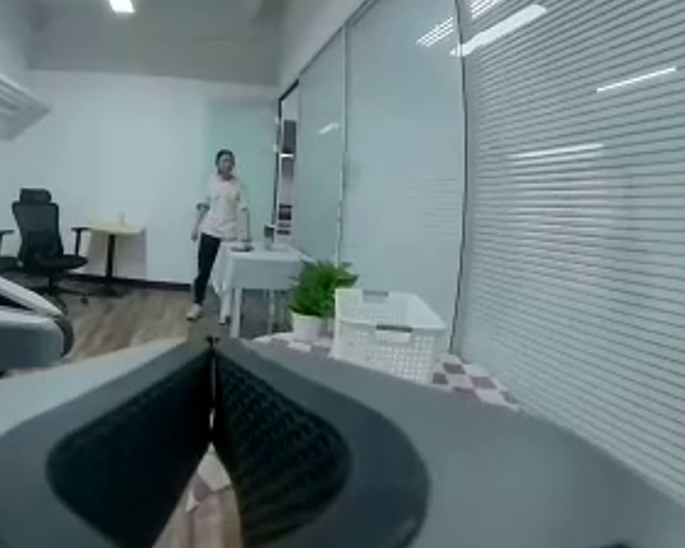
The z-distance from the camera to the point at 333,299 is 4.1ft.
Measured point to point, the point at 343,106 and the point at 40,64 are 12.6ft apart.
In camera coordinates, the point at 265,37 has a depth of 12.9ft.
Between the point at 135,336 and the point at 346,211, the one more in the foreground is the point at 346,211.
From the lens, the point at 40,64 is about 9.5ft away.
